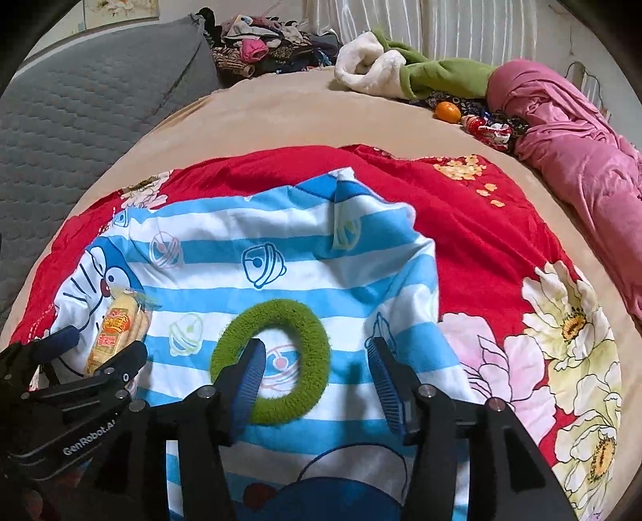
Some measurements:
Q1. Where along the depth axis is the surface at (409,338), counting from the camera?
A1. 111 millimeters

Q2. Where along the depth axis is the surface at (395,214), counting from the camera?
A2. 129 millimeters

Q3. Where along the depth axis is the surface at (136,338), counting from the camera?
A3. 155 millimeters

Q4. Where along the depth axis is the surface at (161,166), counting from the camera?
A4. 360 millimeters

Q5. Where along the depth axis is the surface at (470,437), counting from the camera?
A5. 64 millimeters

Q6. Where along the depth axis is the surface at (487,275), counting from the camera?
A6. 170 millimeters

